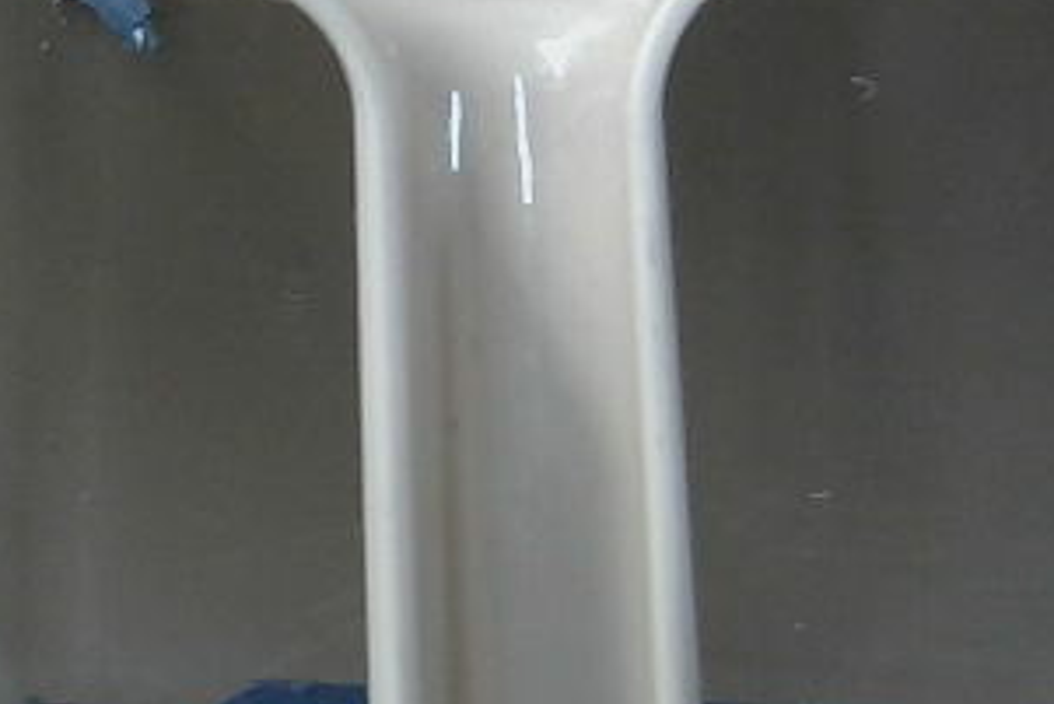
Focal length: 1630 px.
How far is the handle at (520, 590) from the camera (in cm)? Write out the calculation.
Actual size ≈ 2.9 cm
Edge pixels: (369, 596), (687, 584)
Apparent size = √((687 − 369)² + (596 − 584)²) = 318 px
Distance from the camera = focal length × actual size / apparent size = 1630 × 2.9 / 318 = 14.9 cm
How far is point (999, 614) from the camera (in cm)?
27.6
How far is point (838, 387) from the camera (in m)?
0.271
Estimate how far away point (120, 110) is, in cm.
26.3
